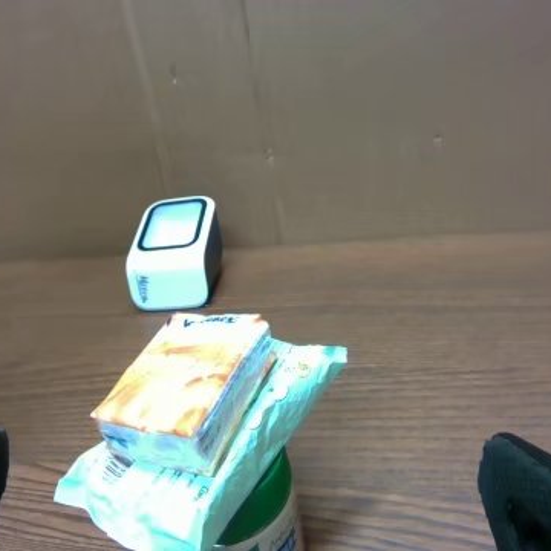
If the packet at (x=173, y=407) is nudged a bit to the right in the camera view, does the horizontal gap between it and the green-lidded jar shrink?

yes

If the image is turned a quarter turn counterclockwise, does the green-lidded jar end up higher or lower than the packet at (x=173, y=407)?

higher

